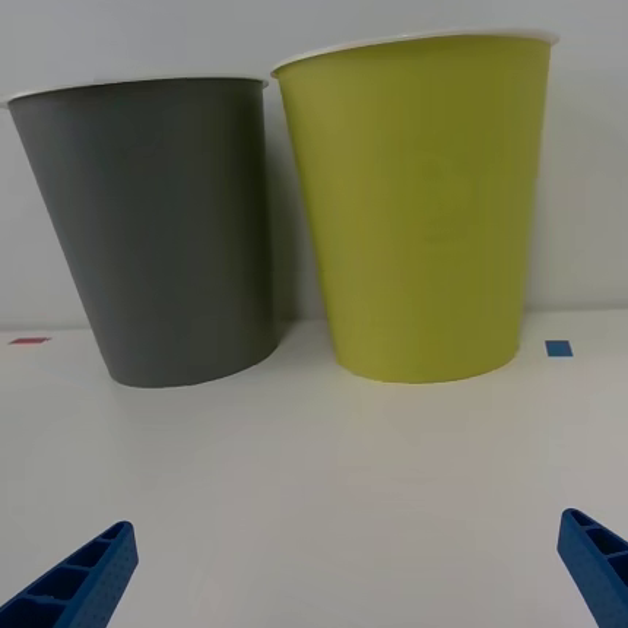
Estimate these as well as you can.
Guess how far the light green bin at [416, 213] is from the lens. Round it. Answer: The light green bin at [416, 213] sits about 38 centimeters away.
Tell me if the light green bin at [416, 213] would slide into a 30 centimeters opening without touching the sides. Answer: Yes
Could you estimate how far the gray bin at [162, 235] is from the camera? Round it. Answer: The gray bin at [162, 235] sits about 43 centimeters away.
